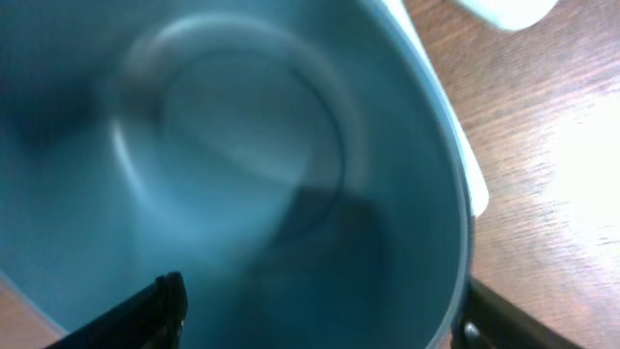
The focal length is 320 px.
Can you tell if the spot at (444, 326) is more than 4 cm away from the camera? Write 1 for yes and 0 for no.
1
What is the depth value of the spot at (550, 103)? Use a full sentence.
The camera sees the spot at (550, 103) at a depth of 10.9 cm.
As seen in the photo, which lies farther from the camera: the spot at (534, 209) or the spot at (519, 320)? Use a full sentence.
Of the spot at (534, 209) and the spot at (519, 320), the camera is farther from the spot at (534, 209).
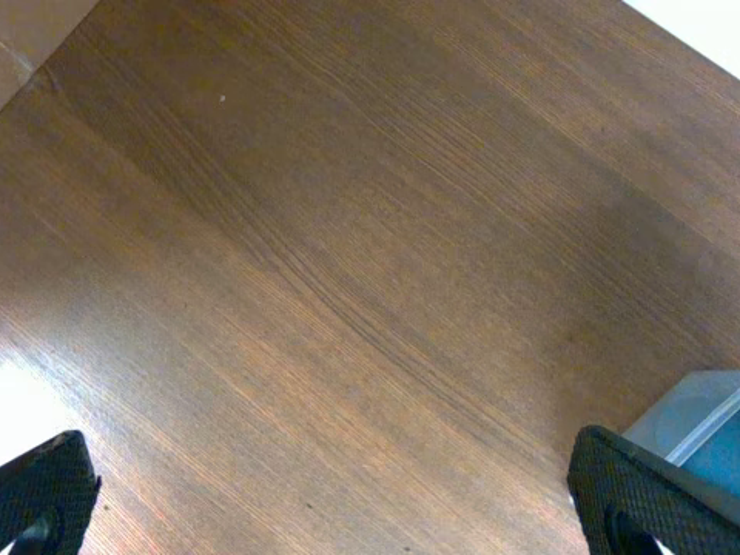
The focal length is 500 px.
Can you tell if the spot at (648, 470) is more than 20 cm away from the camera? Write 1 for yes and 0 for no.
0
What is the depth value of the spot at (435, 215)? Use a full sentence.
The camera sees the spot at (435, 215) at a depth of 47.0 cm.
